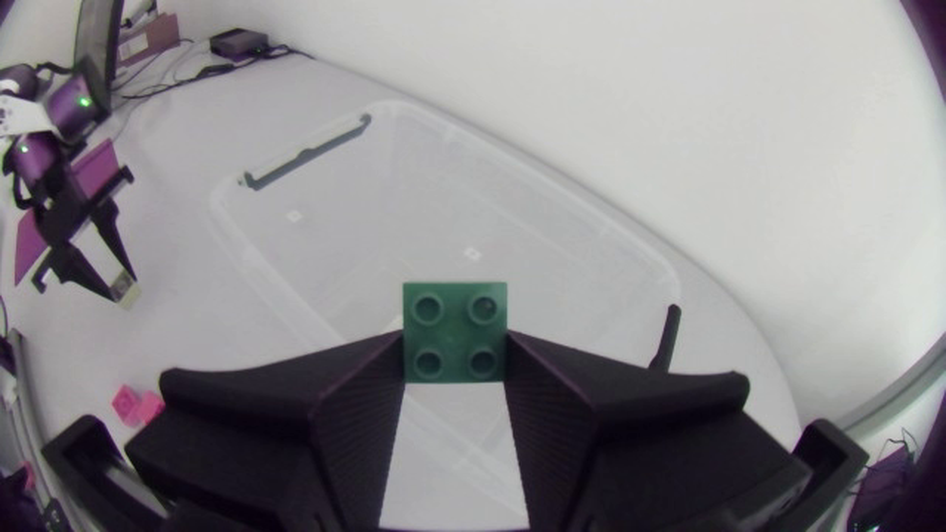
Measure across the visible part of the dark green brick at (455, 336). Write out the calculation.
True size ≈ 3.1 cm
Opposite edges: (455, 282), (455, 383)
Size in the image = 383 - 282 = 101 px
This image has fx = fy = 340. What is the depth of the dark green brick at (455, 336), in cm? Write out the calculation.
Depth = focal length × true size / size in the image = 340 × 3.1 / 101 = 10.4 cm
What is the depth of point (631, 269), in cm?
22.6
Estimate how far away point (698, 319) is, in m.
0.420
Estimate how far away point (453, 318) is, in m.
0.099
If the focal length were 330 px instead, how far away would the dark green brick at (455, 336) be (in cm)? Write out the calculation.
Depth = focal length × true size / size in the image = 330 × 3.1 / 101 = 10.1 cm
